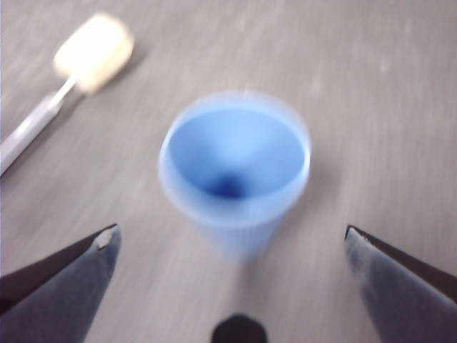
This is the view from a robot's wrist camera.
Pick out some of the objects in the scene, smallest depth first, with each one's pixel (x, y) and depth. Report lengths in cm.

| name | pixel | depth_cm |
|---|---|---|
| blue plastic cup | [234, 163] | 23.1 |
| brush with metal handle | [103, 45] | 33.7 |

